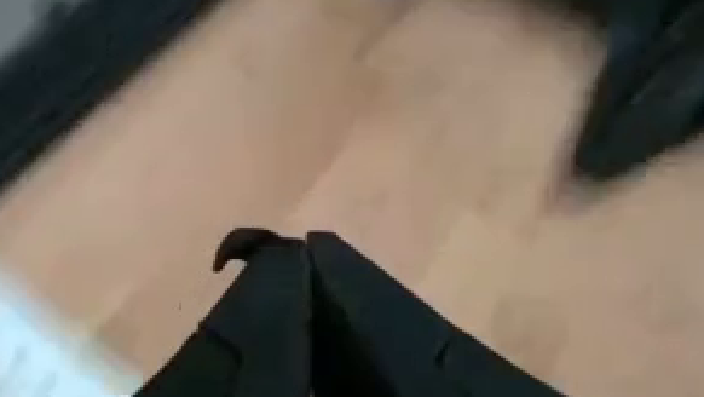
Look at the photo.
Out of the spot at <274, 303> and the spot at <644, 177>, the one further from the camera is the spot at <644, 177>.
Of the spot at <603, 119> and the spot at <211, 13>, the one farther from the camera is the spot at <211, 13>.
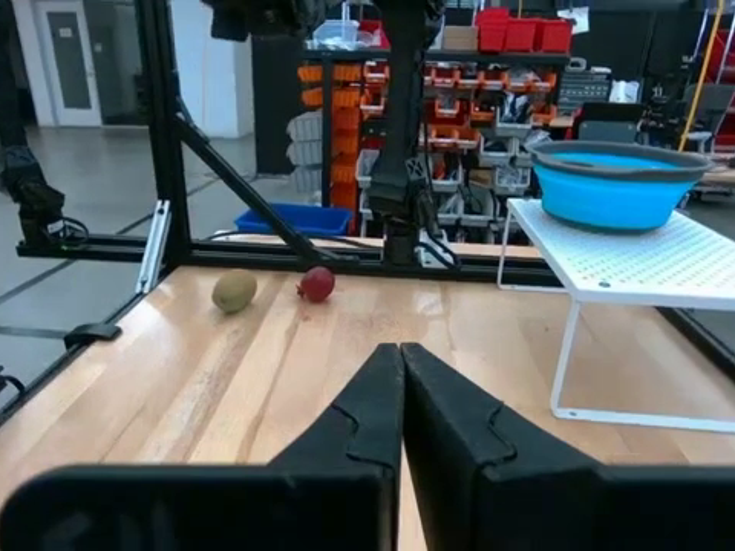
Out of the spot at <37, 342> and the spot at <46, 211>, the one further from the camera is the spot at <37, 342>.
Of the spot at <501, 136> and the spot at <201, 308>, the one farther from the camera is the spot at <501, 136>.
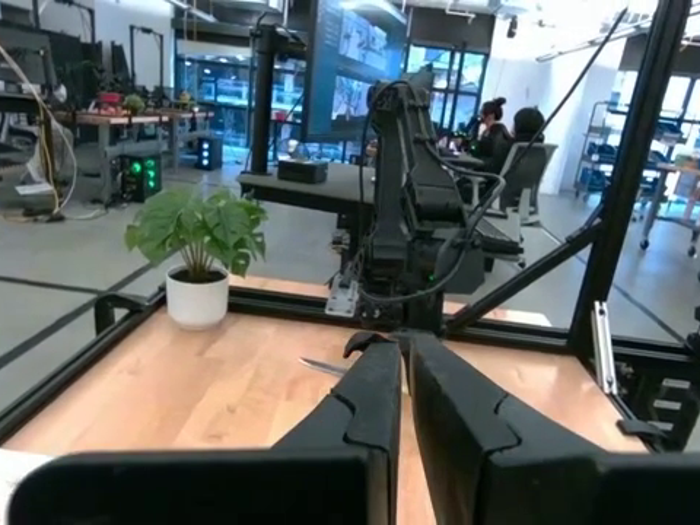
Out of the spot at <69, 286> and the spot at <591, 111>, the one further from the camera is the spot at <591, 111>.
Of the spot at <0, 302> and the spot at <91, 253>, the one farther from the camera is the spot at <91, 253>.
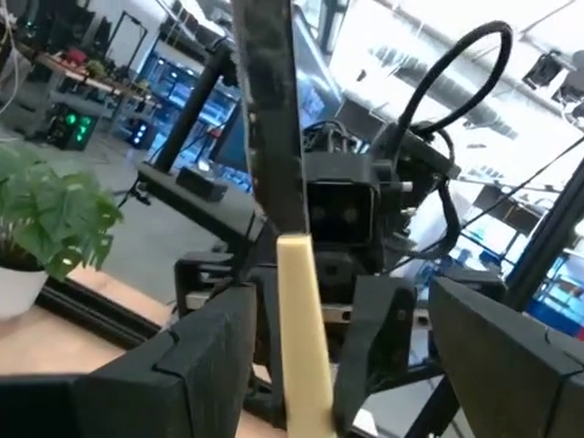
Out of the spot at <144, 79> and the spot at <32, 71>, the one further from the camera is the spot at <144, 79>.
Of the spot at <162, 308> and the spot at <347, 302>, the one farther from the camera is the spot at <162, 308>.
